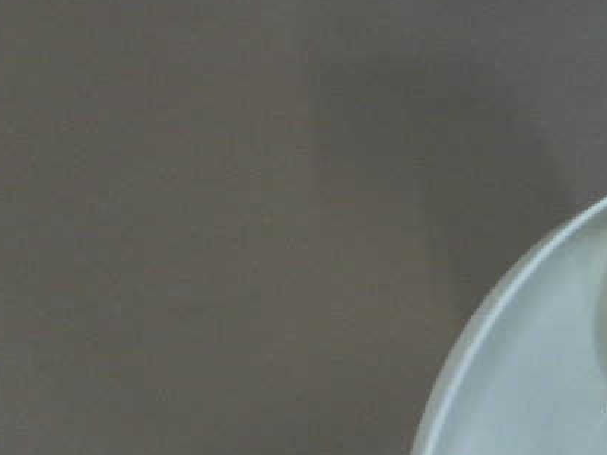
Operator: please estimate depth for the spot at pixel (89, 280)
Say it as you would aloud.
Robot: Two hundred eight millimetres
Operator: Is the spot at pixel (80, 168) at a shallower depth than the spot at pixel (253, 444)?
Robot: Yes
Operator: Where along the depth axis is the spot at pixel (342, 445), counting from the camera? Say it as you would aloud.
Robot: Two hundred forty-four millimetres
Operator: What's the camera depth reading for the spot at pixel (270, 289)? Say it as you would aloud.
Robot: Two hundred twenty-six millimetres
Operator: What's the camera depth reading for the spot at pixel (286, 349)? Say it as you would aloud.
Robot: Two hundred thirty-one millimetres
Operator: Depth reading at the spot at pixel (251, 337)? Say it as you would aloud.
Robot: Two hundred twenty-seven millimetres
